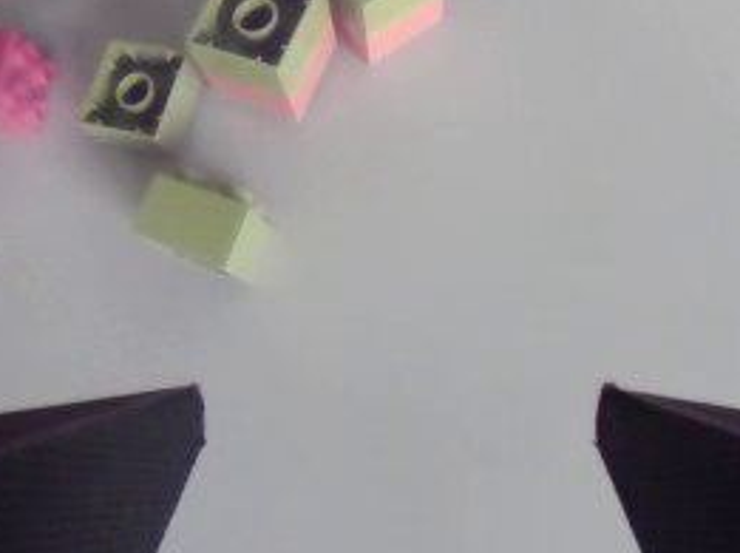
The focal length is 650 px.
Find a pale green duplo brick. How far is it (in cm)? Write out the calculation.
Pixel: (202, 225)
Endpoints: (189, 260), (215, 191)
Apparent span = √((215 − 189)² + (260 − 191)²) = 74 px
Real span ≈ 2.1 cm
Distance from the camera = focal length × real span ÷ apparent span = 650 × 2.1 ÷ 74 = 18.4 cm
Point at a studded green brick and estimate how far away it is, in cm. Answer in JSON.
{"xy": [140, 100], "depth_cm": 19.6}
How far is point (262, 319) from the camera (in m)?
0.199
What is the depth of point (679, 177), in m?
0.207
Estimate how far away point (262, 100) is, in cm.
19.9
